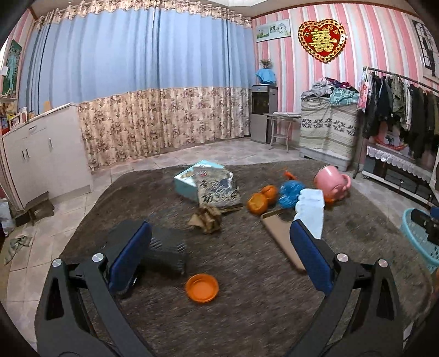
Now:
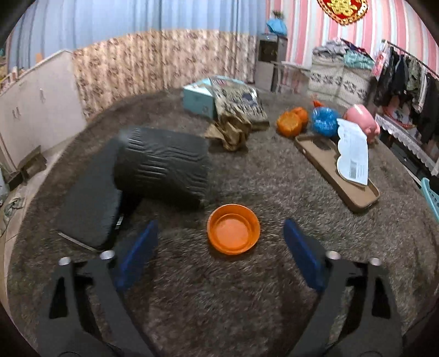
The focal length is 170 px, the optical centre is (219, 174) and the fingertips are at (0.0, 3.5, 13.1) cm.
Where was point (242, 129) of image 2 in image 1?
[215, 218]
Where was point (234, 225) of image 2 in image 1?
[203, 286]
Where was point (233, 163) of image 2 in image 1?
[208, 243]
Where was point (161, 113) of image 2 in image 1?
[158, 197]
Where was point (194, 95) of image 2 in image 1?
[182, 184]
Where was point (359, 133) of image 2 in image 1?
[318, 202]
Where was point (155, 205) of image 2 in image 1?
[155, 272]
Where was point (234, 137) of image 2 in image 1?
[209, 224]
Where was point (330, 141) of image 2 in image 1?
[293, 212]
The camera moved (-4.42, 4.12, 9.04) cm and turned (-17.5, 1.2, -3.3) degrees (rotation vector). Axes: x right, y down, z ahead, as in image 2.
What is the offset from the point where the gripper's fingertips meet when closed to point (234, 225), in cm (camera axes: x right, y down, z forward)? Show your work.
Match in image 1: (203, 286)
Lens distortion: too large to triangulate
Estimated depth ≈ 13.3 cm
Right of the camera = (x - centre x) × depth / focal length = (234 - 219) × 13.3 / 170 = 1.2 cm
Down from the camera = (y - centre y) × depth / focal length = (225 - 174) × 13.3 / 170 = 4.0 cm
From the fingertips = (right, down, depth) - fingertips = (1.2, 4.0, 13.3) - (0.0, 3.5, 13.1) = (1.2, 0.5, 0.2) cm
Between the fingers? yes
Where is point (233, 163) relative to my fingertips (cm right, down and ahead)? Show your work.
Match in image 1: (208, 243)
Lens distortion: small
With the camera's turn undone = (208, 243) rotated by (17.5, -1.2, 3.3) degrees = (203, 187)
Parallax in x = 203 - 233 = -30 px
Pixels from centre = 203 - 219 = -16 px
Depth = (focal length × move right - pixels from centre × move ahead) / parallax = (170 × (-4.42) - (-16) × 9.04) / (-30) = (-751.4 - (-144.64)) / (-30) = -606.76 / (-30) = 20.2 cm
Right of the camera = (x - centre x) × depth / focal length = (233 - 219) × 20.2 / 170 = 1.7 cm
Down from the camera = (y - centre y) × depth / focal length = (163 - 174) × 20.2 / 170 = -1.3 cm
From the fingertips = (right, down, depth) - fingertips = (1.7, -1.3, 20.2) - (0.0, 3.5, 13.1) = (1.7, -4.8, 7.1) cm
Between the fingers? no
